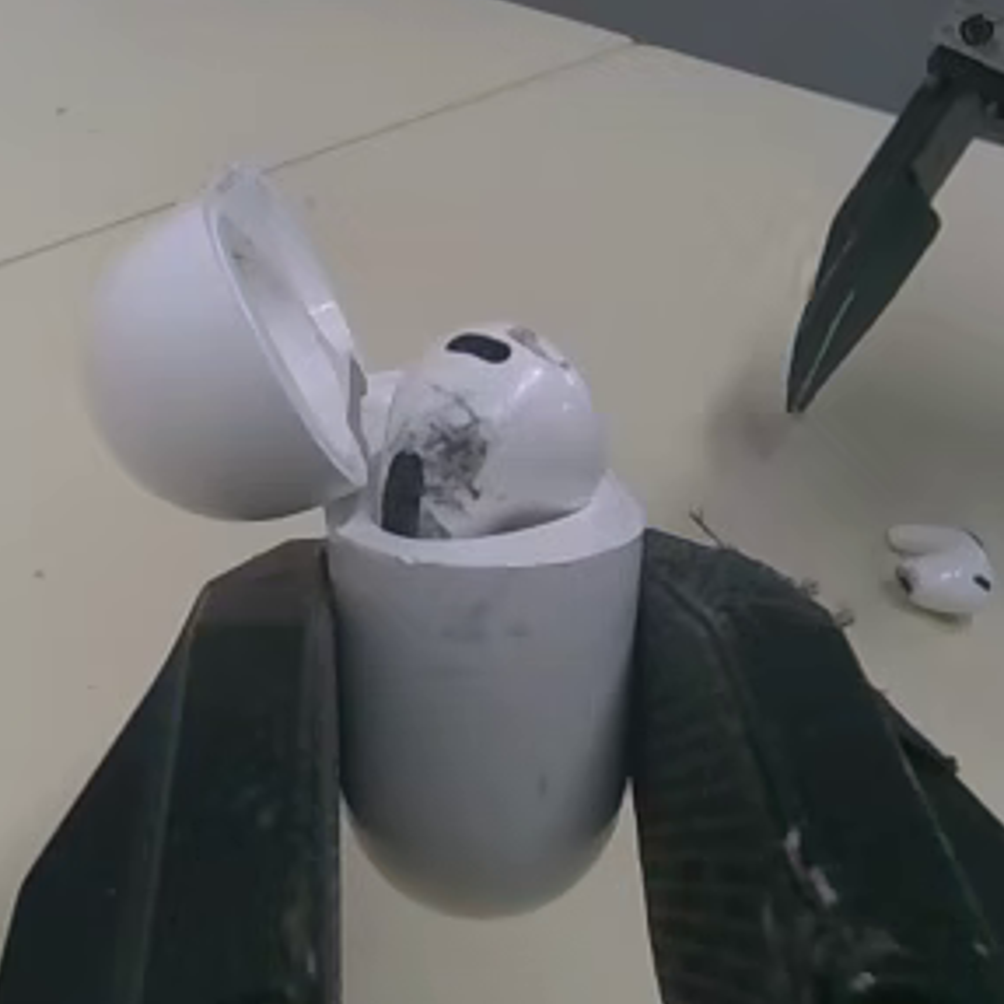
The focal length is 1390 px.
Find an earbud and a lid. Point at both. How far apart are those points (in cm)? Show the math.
Earbud: pixel (946, 575), depth ≈ 28.1 cm
Lid: pixel (222, 372), depth ≈ 8.2 cm
Gap across the image ≈ 12.9 cm
Depth gap = 28.1 − 8.2 = 19.9 cm
Straight-line distance = √(gap across the image² + depth gap²) = √(12.9² + 19.9²) = 23.7 cm
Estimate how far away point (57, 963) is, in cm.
6.2
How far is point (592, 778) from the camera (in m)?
0.085
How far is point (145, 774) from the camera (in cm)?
7.0
